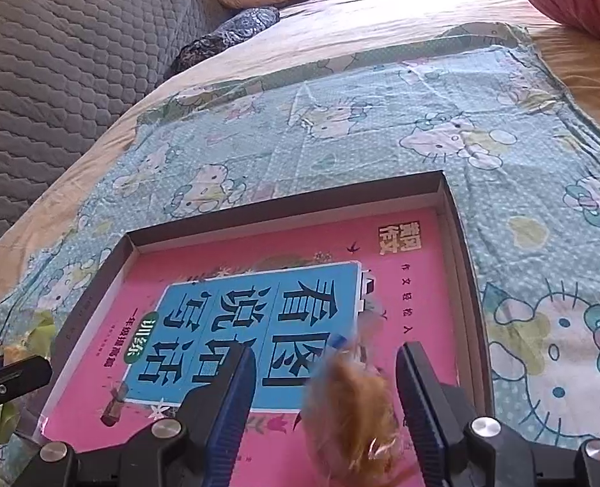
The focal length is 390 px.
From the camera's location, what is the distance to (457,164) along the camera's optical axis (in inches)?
12.93

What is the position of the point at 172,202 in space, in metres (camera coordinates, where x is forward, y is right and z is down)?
(0.451, -0.152, -0.050)

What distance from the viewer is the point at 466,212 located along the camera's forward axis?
28.1 centimetres

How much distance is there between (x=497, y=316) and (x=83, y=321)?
0.321 metres

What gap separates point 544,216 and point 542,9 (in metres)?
0.589

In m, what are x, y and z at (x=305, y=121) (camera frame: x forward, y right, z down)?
(0.492, 0.005, -0.158)

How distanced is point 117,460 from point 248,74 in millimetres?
806

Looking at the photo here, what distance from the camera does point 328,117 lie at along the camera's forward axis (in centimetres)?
48.2

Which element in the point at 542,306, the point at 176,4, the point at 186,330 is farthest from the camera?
the point at 176,4

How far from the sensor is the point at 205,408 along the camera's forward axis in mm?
83

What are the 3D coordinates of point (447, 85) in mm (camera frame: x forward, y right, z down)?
(457, 189, -209)

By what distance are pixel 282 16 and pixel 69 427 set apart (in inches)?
59.28

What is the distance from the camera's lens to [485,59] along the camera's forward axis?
491 millimetres

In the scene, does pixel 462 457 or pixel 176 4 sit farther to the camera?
pixel 176 4

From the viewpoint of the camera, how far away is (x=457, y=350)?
0.618 ft

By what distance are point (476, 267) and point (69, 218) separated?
0.555m

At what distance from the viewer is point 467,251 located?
8.00 inches

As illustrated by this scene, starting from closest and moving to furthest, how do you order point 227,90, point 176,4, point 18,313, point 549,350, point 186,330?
point 549,350
point 186,330
point 18,313
point 227,90
point 176,4

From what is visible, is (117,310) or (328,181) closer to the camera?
(117,310)

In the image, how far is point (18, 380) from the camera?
17.0 centimetres

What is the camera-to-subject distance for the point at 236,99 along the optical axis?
650mm

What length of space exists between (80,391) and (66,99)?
2.691 ft

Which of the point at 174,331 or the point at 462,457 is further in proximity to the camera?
the point at 174,331
